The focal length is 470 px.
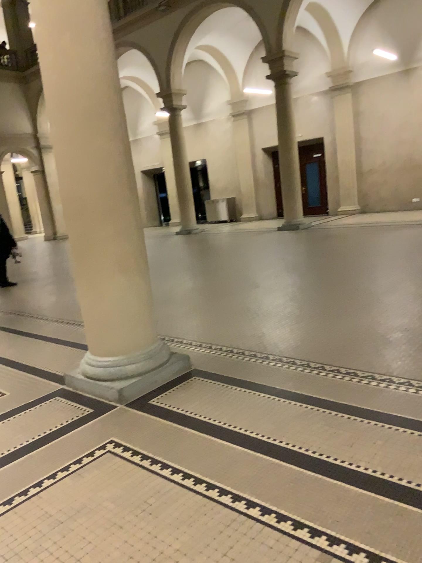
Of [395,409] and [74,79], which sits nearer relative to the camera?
[395,409]

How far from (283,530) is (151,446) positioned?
38.8 inches

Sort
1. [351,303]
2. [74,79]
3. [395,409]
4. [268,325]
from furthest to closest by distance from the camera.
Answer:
[351,303], [268,325], [74,79], [395,409]

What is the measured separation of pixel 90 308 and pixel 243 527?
1.96 meters

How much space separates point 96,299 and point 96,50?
1685 mm

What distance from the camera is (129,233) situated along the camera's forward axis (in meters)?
3.35

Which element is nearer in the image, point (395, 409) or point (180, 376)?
point (395, 409)

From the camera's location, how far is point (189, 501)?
84.1 inches

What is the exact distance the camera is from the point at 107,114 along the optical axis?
10.5 ft

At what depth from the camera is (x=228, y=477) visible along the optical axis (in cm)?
229

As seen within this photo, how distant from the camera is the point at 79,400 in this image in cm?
336

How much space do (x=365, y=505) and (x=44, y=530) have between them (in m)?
1.39

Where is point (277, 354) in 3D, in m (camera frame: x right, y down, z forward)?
(0.55, 0.65, 3.85)

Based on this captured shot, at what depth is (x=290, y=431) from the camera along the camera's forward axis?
2.64 metres

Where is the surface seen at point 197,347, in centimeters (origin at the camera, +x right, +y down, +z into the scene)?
(-11, 65, 423)

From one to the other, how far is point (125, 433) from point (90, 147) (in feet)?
6.16

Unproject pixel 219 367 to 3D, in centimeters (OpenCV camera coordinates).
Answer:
(8, 74, 375)

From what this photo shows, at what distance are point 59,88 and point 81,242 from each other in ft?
3.39

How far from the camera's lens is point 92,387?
11.4 feet

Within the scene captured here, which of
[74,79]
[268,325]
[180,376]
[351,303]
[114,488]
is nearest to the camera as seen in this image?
[114,488]

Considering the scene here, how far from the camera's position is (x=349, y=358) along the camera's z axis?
3.60m

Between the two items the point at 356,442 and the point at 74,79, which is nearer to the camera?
the point at 356,442

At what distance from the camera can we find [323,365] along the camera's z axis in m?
3.53
